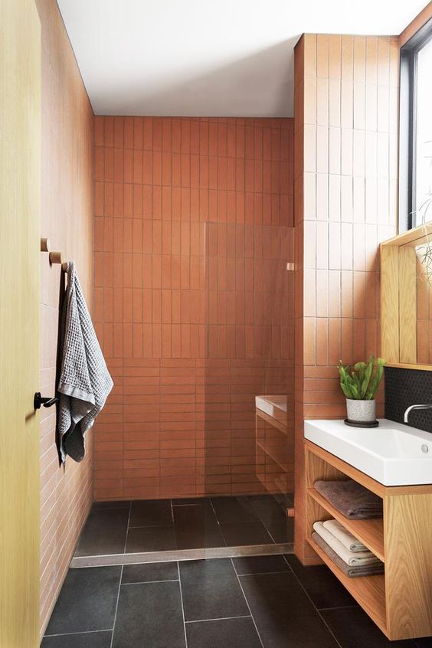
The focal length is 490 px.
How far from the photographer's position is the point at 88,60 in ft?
9.00

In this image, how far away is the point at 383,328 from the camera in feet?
8.30

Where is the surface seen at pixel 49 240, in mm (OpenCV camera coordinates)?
(-683, -344, 2016)

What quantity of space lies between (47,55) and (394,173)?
1.75m

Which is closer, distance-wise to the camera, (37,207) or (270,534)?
(37,207)

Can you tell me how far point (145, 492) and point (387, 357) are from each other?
193 centimetres

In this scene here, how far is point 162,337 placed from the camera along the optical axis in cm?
348

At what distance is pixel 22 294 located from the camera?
131 cm

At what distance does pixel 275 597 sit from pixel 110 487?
158 cm

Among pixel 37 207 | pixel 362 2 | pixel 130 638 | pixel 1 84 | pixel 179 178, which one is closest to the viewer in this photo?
pixel 1 84

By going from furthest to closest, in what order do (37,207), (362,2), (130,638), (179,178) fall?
1. (179,178)
2. (362,2)
3. (130,638)
4. (37,207)

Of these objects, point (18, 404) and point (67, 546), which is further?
point (67, 546)

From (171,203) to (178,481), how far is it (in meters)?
1.96

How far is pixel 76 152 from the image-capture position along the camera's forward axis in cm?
276

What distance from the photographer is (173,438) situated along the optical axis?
3.47 meters

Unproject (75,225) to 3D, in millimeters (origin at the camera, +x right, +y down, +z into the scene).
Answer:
(-773, -541, 2705)

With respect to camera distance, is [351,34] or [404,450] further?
[351,34]

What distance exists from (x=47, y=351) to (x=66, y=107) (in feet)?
4.14

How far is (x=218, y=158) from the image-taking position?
352 centimetres

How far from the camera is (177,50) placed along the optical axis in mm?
2637

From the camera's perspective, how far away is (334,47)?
252cm

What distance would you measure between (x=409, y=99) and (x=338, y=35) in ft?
1.62

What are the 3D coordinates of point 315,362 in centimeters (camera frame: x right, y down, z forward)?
(51, 20, 249)
